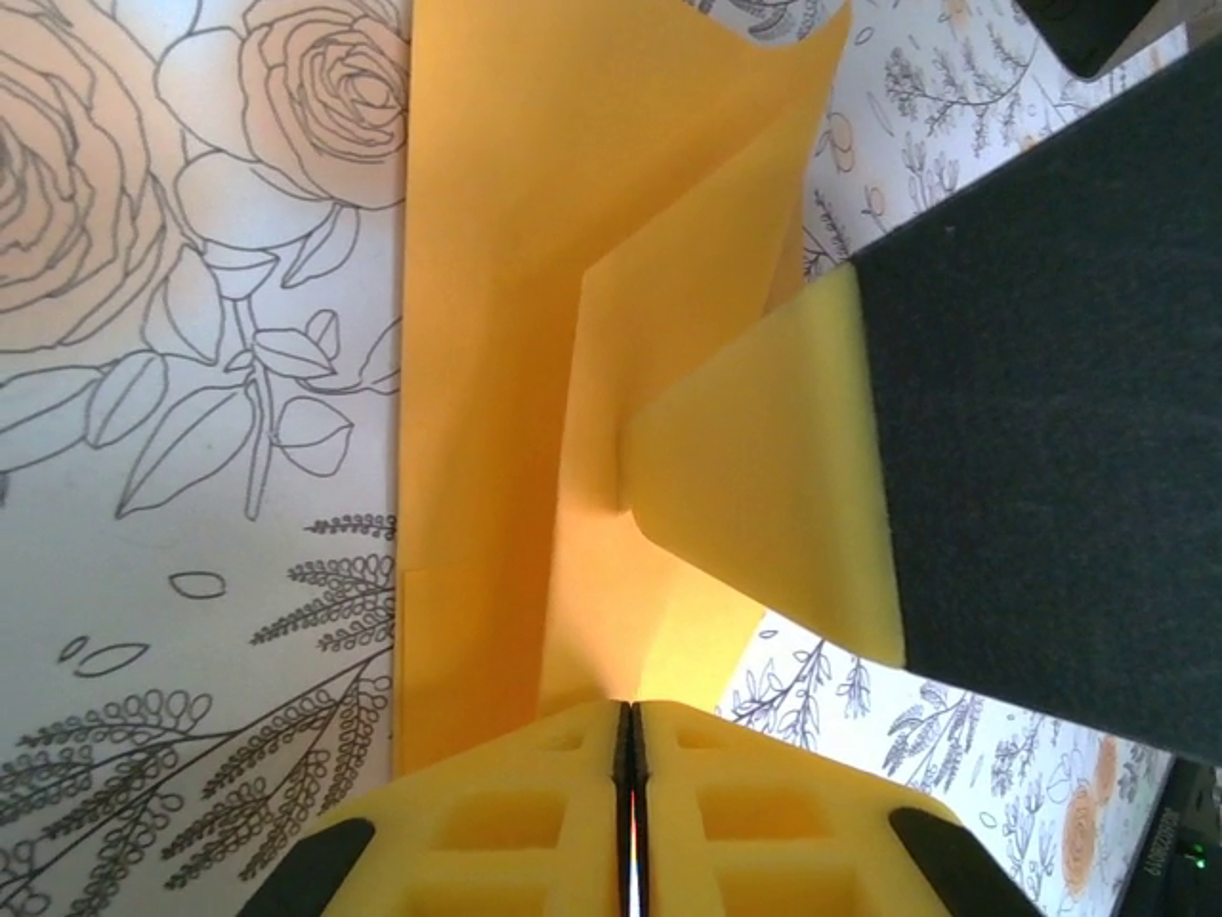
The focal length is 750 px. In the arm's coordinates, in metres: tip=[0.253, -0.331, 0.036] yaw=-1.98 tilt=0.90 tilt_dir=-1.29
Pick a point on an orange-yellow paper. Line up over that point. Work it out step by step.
Orange-yellow paper: at (608, 151)
Going straight down, the gripper lands at: (546, 707)
Offset right in the image ≈ 0.013 m
Offset up in the image ≈ 0.086 m
Image right, in the arm's axes = (cos(yaw), sin(yaw)) = (cos(-1.98), sin(-1.98)) = (-0.398, -0.917)
Image up, in the arm's axes = (-sin(yaw), cos(yaw)) = (0.917, -0.398)
Move = offset right × image right + offset up × image up = 0.013 × (-0.398, -0.917) + 0.086 × (0.917, -0.398) = (0.074, -0.046) m
Goal = tip + move = (0.253, -0.331) + (0.074, -0.046) = (0.327, -0.377) m
Length of the move = √(0.074² + (-0.046)²) = 0.087 m
Lined up before the move (within 0.02 m)? 0.087 ≥ 0.02, so no
